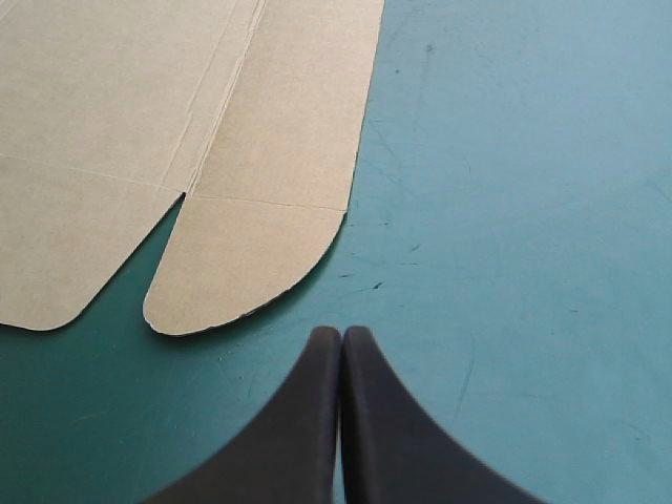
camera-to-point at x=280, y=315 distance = 27.2 cm
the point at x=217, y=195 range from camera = 31.8 cm
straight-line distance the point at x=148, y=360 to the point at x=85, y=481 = 5.7 cm
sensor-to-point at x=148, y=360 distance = 25.9 cm
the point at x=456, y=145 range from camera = 34.2 cm
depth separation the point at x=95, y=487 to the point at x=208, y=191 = 9.4 cm
